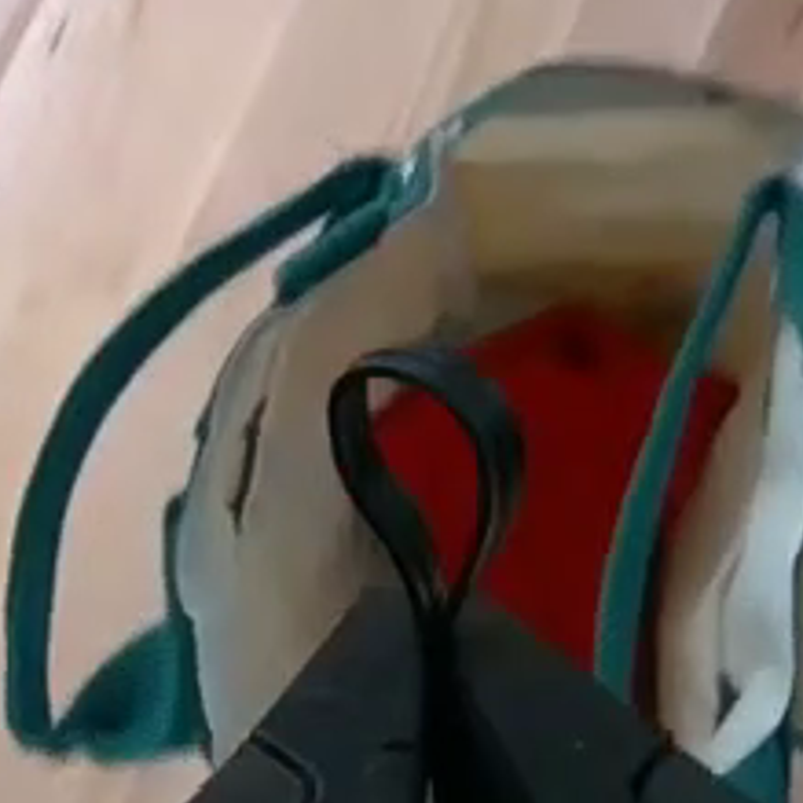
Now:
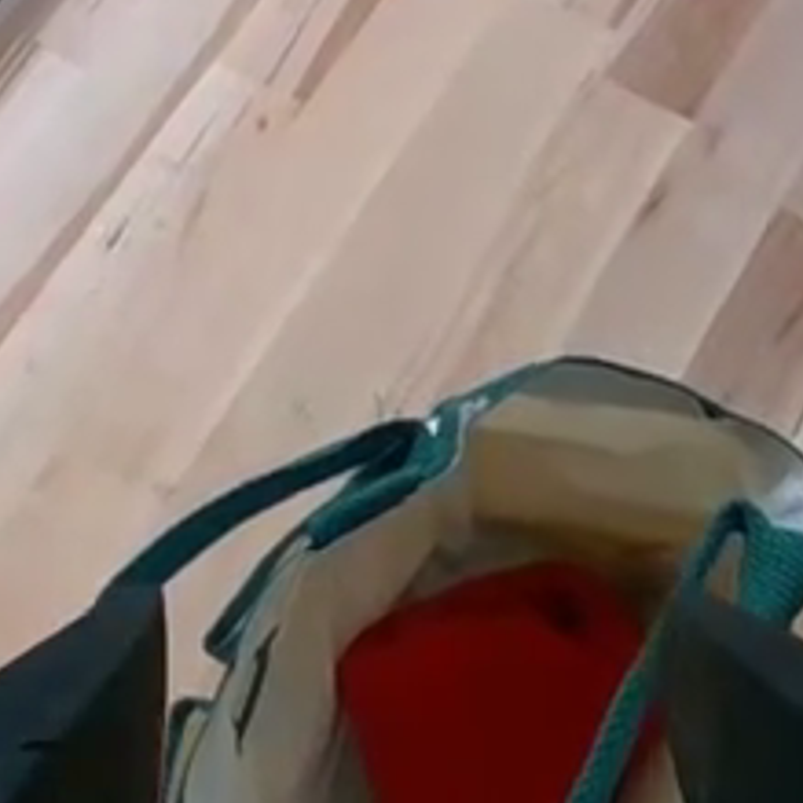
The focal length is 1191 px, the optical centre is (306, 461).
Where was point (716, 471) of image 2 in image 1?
[731, 169]
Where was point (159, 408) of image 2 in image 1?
[132, 213]
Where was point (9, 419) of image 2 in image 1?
out of view
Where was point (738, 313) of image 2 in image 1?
[740, 16]
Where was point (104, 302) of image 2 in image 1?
[56, 109]
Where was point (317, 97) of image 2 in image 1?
out of view
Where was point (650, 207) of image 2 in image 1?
out of view
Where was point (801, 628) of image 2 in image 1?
out of view
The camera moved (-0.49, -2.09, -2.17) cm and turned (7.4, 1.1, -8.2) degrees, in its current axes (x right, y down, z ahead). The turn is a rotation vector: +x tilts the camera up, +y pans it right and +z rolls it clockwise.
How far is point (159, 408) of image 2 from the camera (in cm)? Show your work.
In image 1: (132, 213)
Lens distortion: small
Corrected for the turn = (132, 213) rotated by (-7.4, -1.1, 8.2) degrees = (138, 346)
Parallax in y = 346 - 408 = -62 px
Pixels from centre = 346 - 461 = -115 px
Depth = (focal length * move down - pixels from centre * move ahead) / parallax = (1191 * (-2.09) - (-115) * (-2.17)) / (-62) = (-2489.19 - 249.55) / (-62) = -2738.74 / (-62) = 44.2 cm
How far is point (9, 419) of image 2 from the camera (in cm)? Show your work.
In image 1: out of view, so can't triangulate
Estimated depth ~ 43.8 cm
